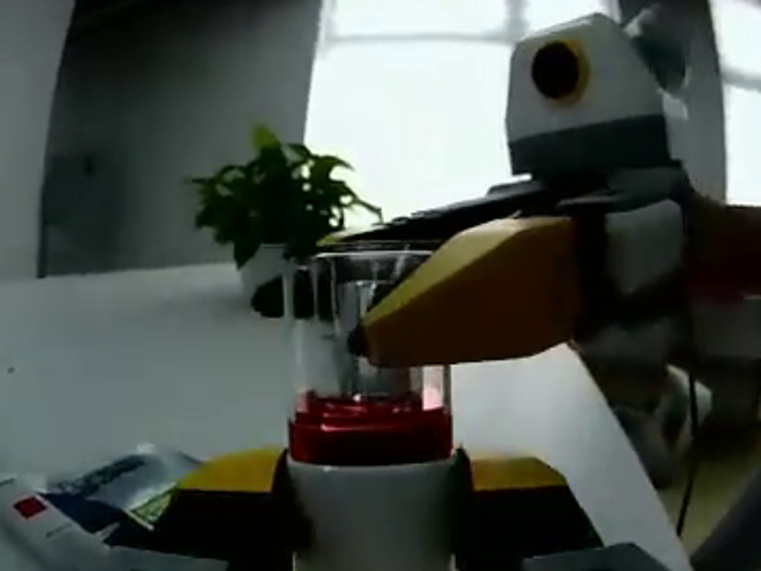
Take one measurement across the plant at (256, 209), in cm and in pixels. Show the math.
True size ~ 31.0 cm
Opposite edges: (213, 239), (335, 157)
Size in pixels = sqrt((335 - 213)**2 + (239 - 157)**2) = 147 px
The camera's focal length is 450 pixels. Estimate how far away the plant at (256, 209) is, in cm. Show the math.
Depth = focal length * true size / size in pixels = 450 * 31.0 / 147 = 94.9 cm
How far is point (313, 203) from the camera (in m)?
0.906
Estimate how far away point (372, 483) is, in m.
0.086
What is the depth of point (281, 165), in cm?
93.4
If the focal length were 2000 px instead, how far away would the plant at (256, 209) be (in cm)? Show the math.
Depth = focal length * true size / size in pixels = 2000 * 31.0 / 147 = 421.8 cm
